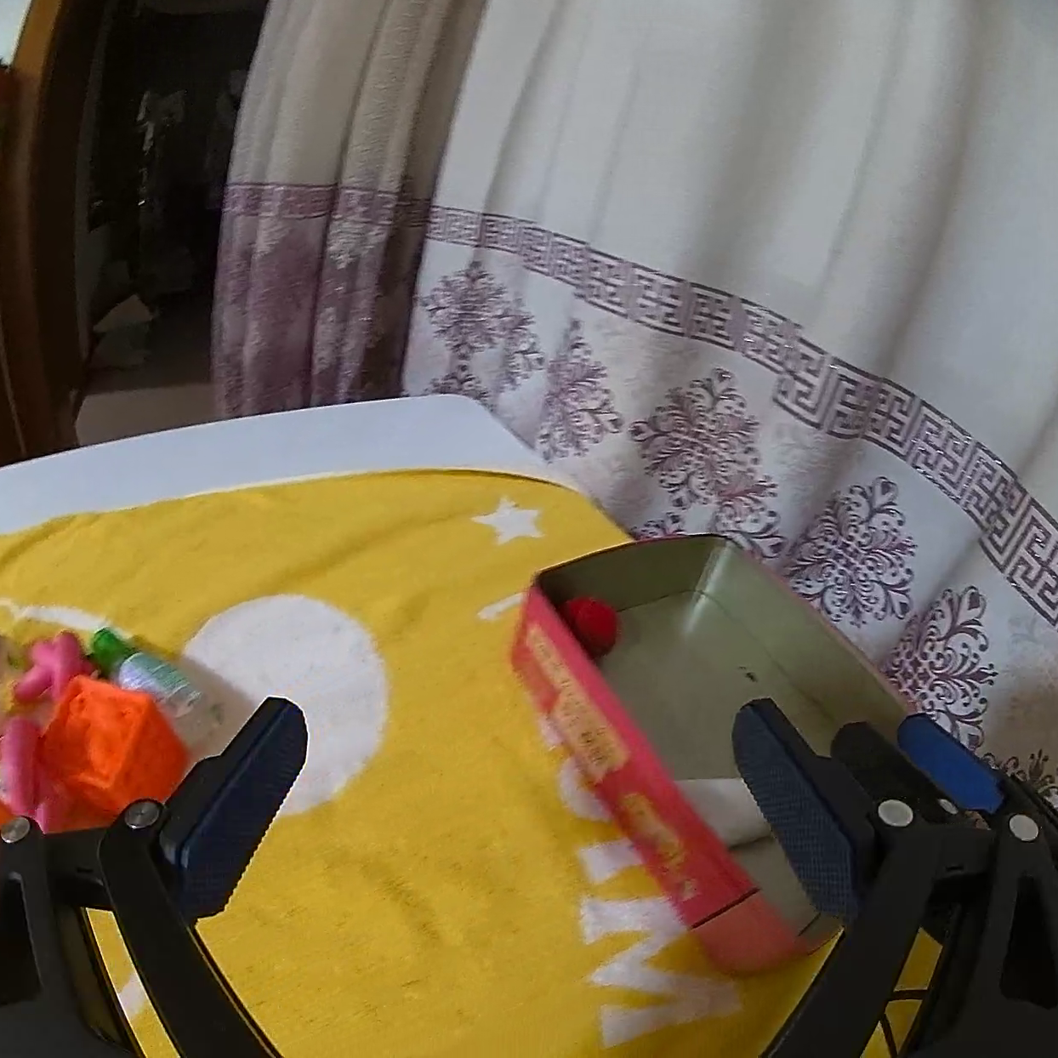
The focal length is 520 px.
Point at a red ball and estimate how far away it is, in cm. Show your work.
Position in the image: (593, 621)
Opposite edges: (575, 597), (613, 647)
Apparent size = √((613 − 575)² + (647 − 597)²) = 63 px
Actual size ≈ 3.7 cm
Distance = focal length × actual size ÷ apparent size = 520 × 3.7 ÷ 63 = 30.5 cm
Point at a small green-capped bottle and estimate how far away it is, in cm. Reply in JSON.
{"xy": [150, 676], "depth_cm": 22.2}
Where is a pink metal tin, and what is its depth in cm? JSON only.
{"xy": [614, 770], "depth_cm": 23.0}
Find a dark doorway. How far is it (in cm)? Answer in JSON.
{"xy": [155, 208], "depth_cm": 229.9}
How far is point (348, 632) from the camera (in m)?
0.31
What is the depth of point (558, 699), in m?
0.27
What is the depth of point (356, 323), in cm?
63.9
